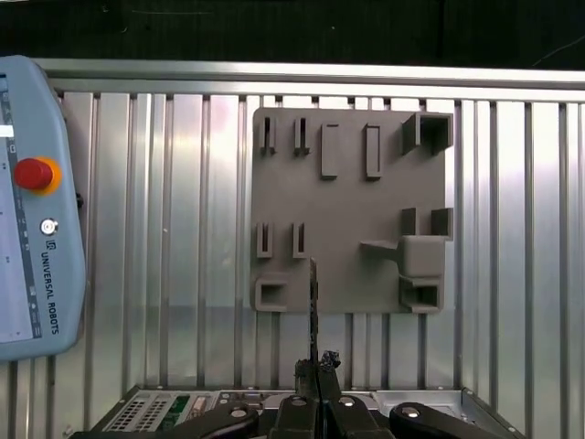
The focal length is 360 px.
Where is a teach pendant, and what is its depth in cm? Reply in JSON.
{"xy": [37, 201], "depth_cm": 34.7}
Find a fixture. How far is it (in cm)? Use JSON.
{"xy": [348, 211], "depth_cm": 38.6}
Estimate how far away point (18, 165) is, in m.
0.326
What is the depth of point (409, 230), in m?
0.364
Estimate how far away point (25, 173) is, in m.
0.326
